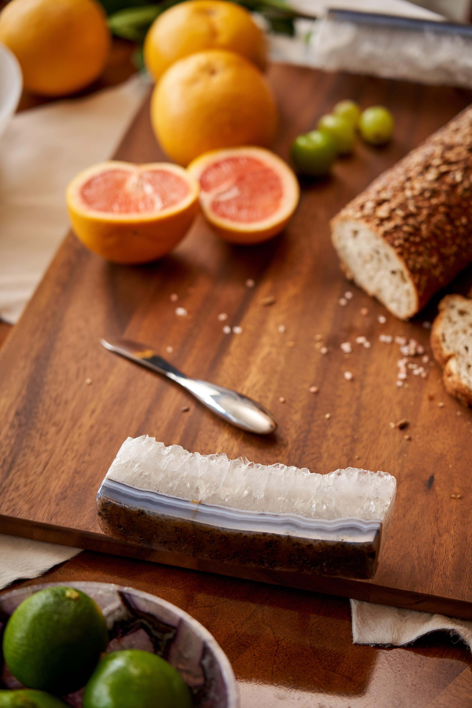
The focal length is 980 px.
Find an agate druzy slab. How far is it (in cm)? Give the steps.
Position in the image: (245, 510)
Endpoints: (99, 490), (388, 529)
Span in the image = √((388 - 99)² + (529 - 490)²) = 292 px
Actual span ≈ 17.0 cm
Distance from the camera = focal length · actual span / span in the image = 980 · 17.0 / 292 = 57.1 cm
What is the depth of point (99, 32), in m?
0.898
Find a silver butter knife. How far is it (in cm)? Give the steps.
Position in the image: (200, 389)
Endpoints: (100, 340), (275, 429)
Span in the image = √((275 - 100)² + (429 - 340)²) = 196 px
Actual span ≈ 13.4 cm
Distance from the camera = focal length · actual span / span in the image = 980 · 13.4 / 196 = 67.0 cm
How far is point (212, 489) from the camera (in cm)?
57.7
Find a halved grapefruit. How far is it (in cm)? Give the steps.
Position in the image: (132, 209)
Endpoints: (69, 212), (197, 205)
Span in the image = √((197 - 69)² + (212 - 205)²) = 128 px
Actual span ≈ 9.7 cm
Distance from the camera = focal length · actual span / span in the image = 980 · 9.7 / 128 = 74.3 cm
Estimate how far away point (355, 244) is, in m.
0.742
